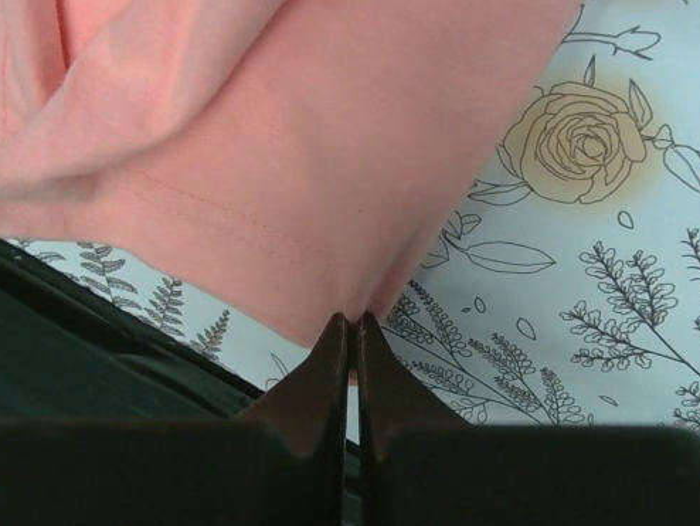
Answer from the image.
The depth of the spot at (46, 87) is 137 mm.
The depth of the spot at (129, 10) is 121 mm.
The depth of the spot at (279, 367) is 175 mm.
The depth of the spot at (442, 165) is 125 mm.
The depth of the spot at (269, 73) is 126 mm.
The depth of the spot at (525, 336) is 142 mm.
